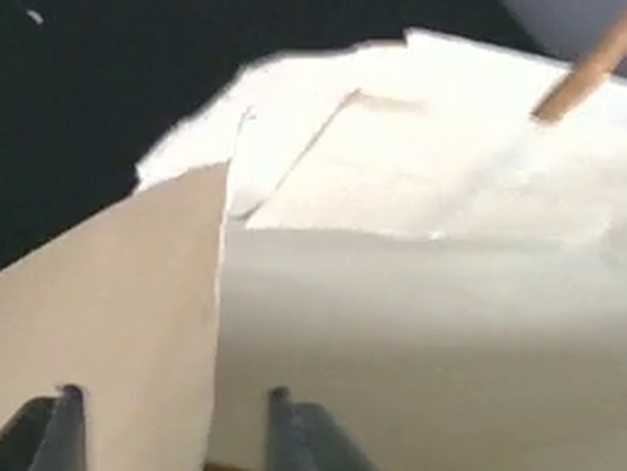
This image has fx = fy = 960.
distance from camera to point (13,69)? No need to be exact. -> About 415 millimetres
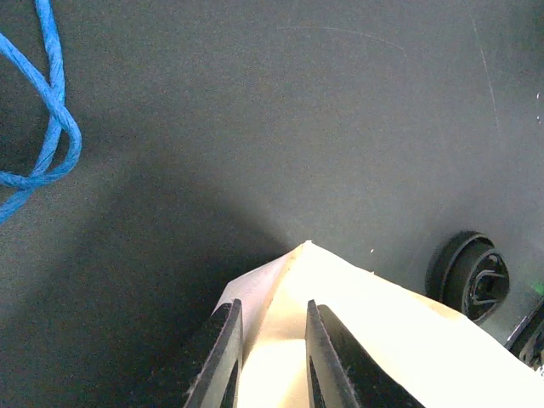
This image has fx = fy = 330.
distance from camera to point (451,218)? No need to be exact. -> About 267 millimetres
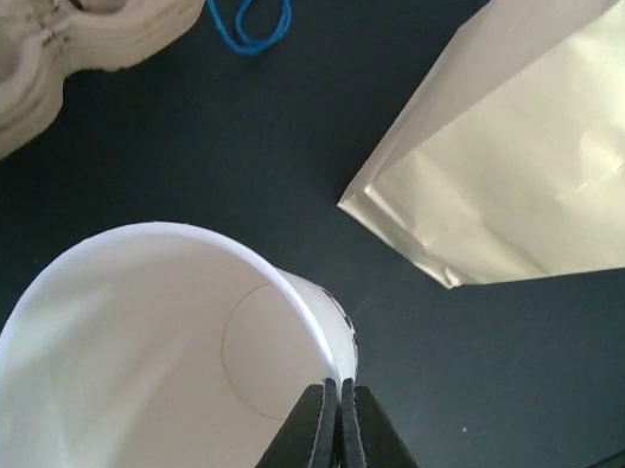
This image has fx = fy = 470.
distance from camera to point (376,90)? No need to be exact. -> About 377 millimetres
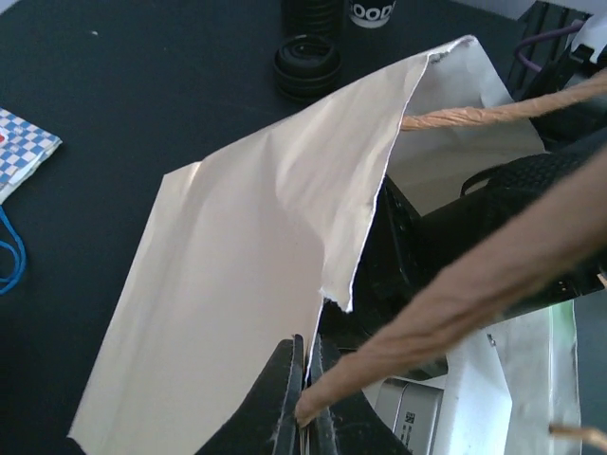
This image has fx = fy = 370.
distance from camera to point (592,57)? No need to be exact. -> About 294 millimetres
